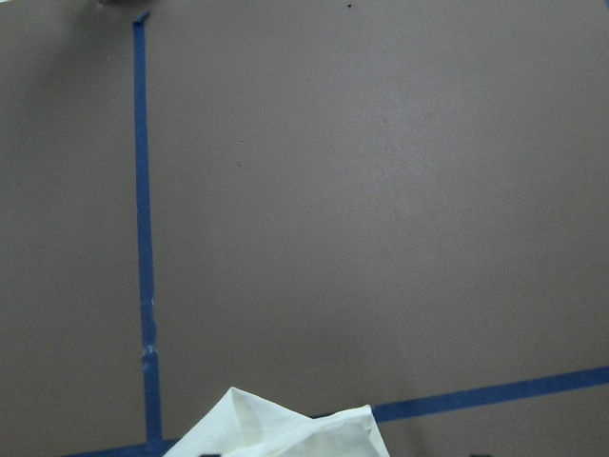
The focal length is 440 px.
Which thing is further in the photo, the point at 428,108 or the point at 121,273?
the point at 428,108

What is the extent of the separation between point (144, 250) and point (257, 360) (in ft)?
0.371

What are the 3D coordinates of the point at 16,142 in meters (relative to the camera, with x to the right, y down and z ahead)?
(-0.233, -0.068, 0.354)

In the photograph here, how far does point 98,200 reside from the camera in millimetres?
331

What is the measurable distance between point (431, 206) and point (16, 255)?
302 millimetres

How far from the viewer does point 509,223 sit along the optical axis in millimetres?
304

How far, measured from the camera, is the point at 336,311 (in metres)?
0.291

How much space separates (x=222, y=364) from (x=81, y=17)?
337 millimetres

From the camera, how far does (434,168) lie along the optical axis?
0.323 meters

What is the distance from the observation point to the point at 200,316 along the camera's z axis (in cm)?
29.5

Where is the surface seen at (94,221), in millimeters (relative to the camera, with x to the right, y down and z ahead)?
(-156, -4, 325)

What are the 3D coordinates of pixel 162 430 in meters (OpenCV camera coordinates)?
(-0.089, 0.126, 0.272)

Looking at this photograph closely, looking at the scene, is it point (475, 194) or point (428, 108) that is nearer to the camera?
point (475, 194)

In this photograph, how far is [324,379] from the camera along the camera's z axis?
27.6 cm

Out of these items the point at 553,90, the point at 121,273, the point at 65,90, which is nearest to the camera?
the point at 121,273

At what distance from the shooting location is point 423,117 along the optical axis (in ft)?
1.111

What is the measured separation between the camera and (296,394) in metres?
0.274

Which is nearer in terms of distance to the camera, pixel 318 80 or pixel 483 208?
pixel 483 208

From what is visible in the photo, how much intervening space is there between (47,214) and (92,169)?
4.7cm

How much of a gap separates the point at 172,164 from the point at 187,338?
0.133 meters

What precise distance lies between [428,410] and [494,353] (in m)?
0.055

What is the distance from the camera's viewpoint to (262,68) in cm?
36.5

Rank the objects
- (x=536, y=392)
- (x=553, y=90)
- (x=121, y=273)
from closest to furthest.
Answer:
(x=536, y=392) → (x=121, y=273) → (x=553, y=90)
